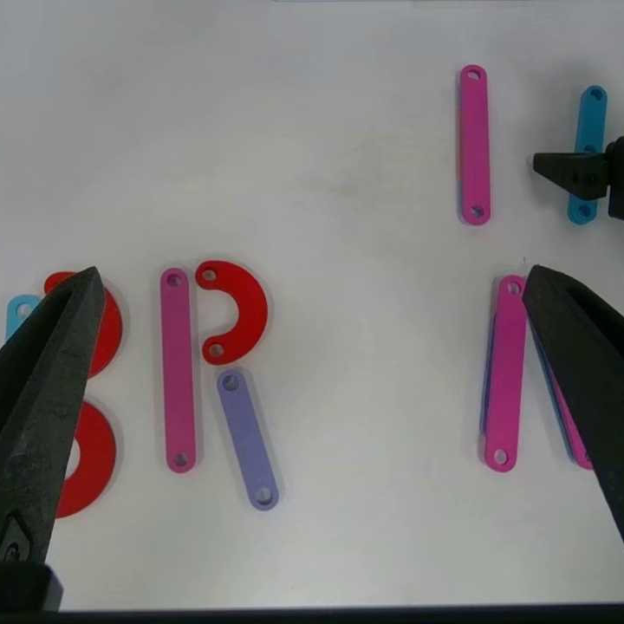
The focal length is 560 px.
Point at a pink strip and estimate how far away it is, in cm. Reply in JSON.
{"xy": [179, 401], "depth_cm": 34.6}
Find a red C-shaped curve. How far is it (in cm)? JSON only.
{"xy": [222, 276], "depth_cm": 37.3}
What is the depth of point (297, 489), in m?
0.342
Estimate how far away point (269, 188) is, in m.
0.397
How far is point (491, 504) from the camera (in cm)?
34.9
